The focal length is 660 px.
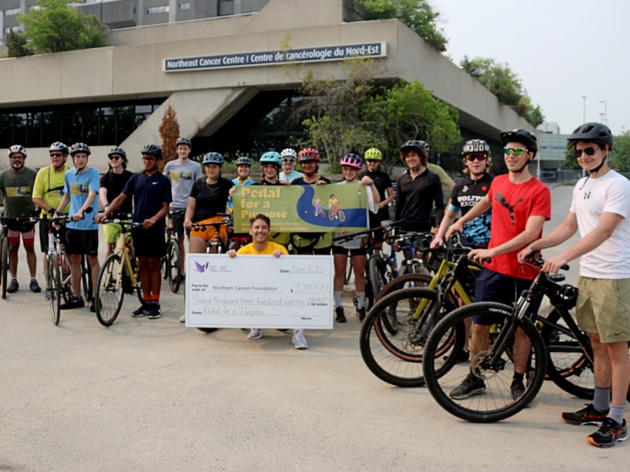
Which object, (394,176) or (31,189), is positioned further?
(394,176)

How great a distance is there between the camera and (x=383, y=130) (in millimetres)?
28416

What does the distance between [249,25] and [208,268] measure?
93.5 feet

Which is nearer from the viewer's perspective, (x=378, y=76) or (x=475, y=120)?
(x=378, y=76)

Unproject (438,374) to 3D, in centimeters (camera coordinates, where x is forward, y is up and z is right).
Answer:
(502, -106, 94)

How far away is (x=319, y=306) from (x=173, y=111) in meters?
28.8

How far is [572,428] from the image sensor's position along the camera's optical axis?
4.63 metres

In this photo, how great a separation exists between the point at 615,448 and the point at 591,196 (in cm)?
166

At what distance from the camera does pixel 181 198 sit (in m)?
10.9

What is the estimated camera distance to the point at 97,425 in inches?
182

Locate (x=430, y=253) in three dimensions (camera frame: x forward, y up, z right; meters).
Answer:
(6.93, -0.18, 1.22)

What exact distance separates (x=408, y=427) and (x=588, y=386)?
186cm

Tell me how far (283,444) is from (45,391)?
224cm

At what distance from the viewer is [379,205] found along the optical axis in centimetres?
801

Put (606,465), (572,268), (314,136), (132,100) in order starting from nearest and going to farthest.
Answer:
(606,465), (572,268), (314,136), (132,100)

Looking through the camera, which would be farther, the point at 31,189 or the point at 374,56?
the point at 374,56

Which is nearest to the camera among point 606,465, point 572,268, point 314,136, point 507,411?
point 606,465

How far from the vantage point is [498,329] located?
4.87m

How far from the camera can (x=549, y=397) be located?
17.6ft

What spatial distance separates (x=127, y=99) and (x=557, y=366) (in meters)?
35.0

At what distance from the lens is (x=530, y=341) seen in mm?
4805

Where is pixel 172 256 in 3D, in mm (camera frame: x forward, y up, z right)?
(10439, -322, -2257)

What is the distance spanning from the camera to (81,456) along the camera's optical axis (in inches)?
161
